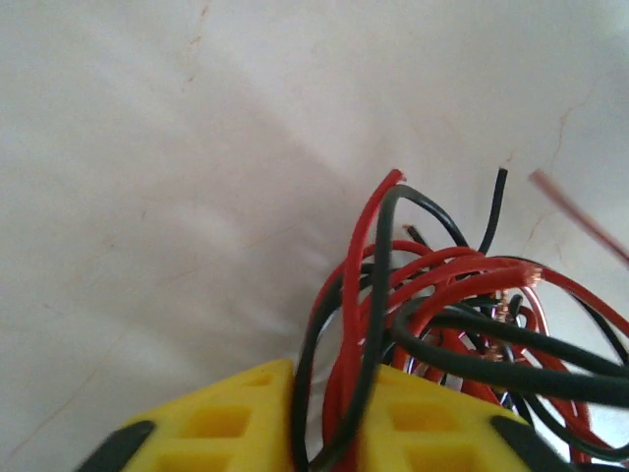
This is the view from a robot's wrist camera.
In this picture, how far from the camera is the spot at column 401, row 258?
Roughly 13.6 cm from the viewpoint.
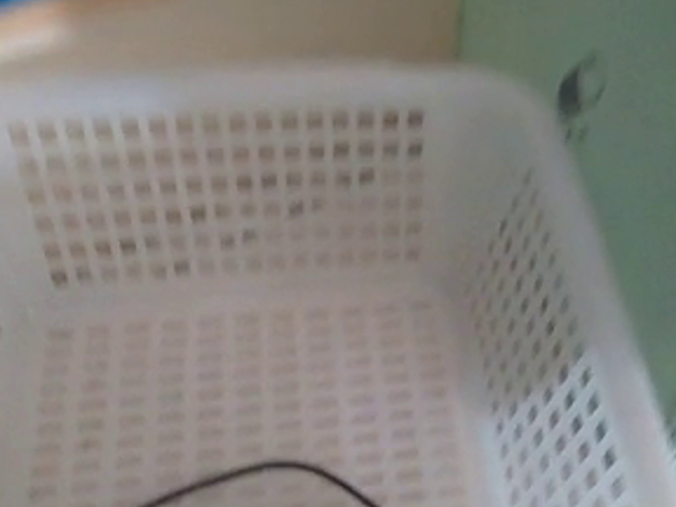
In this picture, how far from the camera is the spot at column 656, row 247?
Roughly 29.5 cm from the viewpoint.
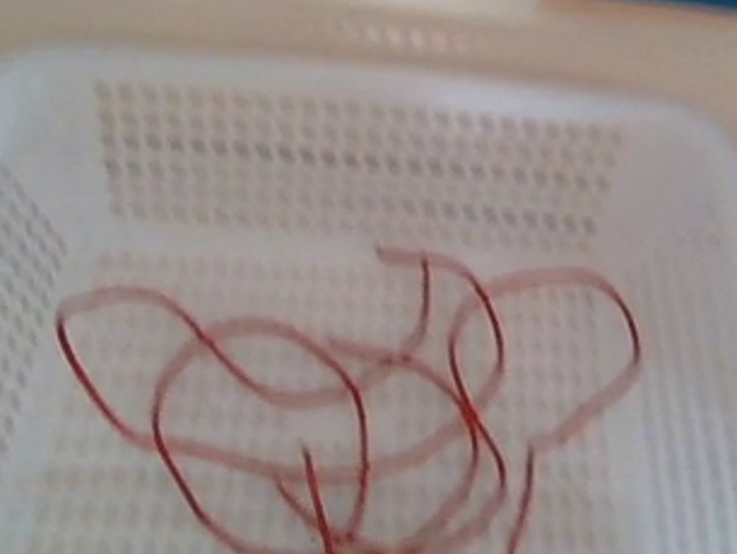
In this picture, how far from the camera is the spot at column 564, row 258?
Roughly 49.6 cm from the viewpoint.
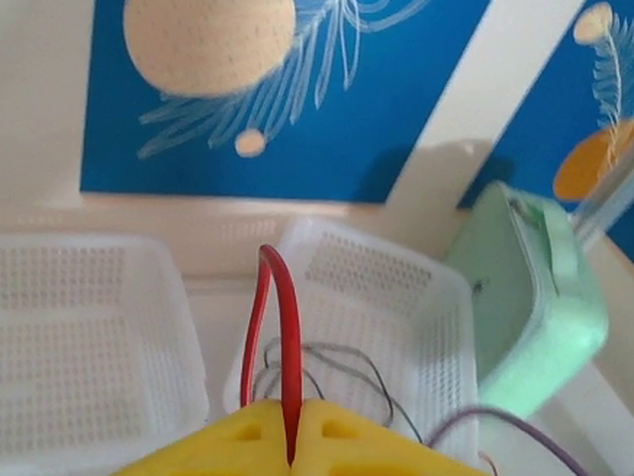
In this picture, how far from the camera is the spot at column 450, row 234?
Roughly 92.7 cm from the viewpoint.
